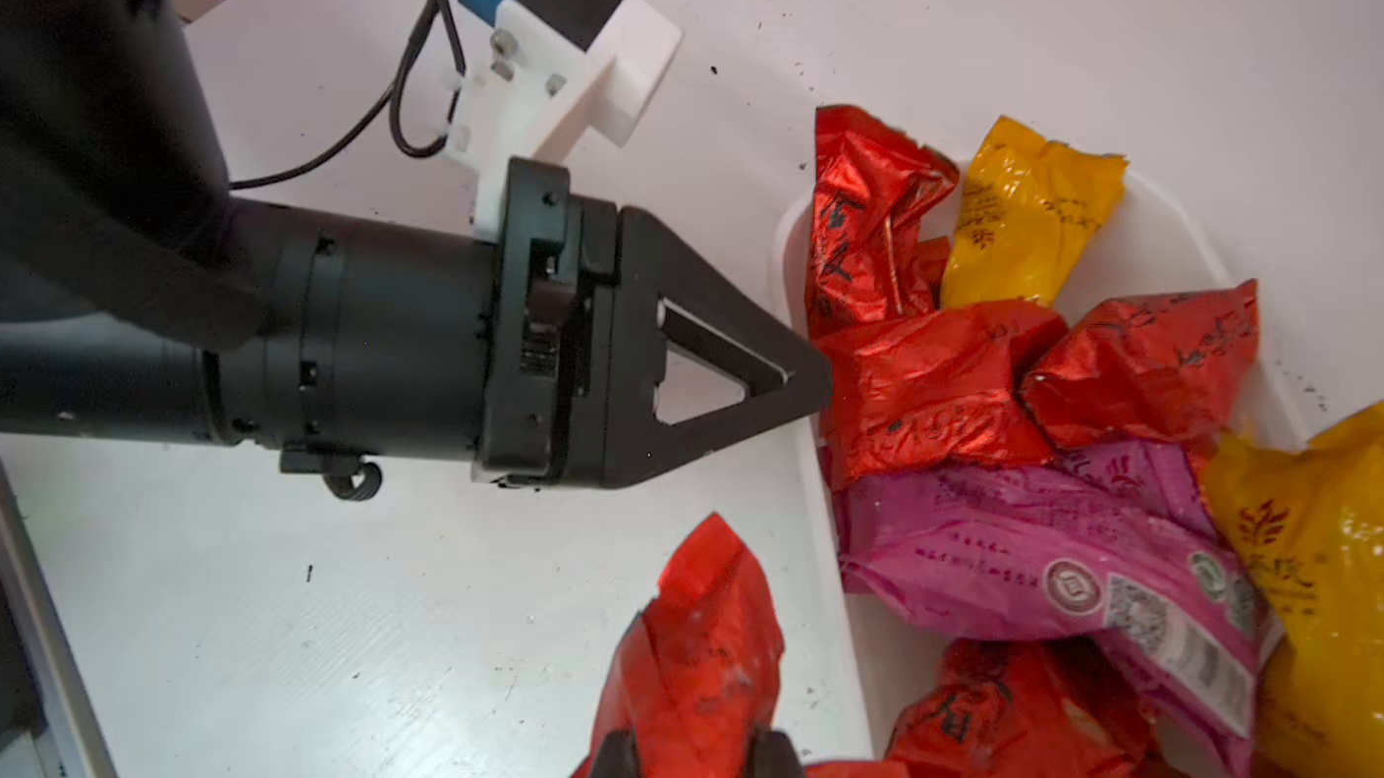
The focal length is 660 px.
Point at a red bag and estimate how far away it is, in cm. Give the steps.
Position in the image: (1149, 364)
Opposite edges: (1022, 387), (1255, 356)
Size in pixels = √((1255 - 1022)² + (387 - 356)²) = 235 px
Actual size ≈ 7.3 cm
Depth = focal length · actual size / size in pixels = 660 · 7.3 / 235 = 20.5 cm
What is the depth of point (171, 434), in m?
0.149
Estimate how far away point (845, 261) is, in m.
0.252
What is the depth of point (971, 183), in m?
0.255
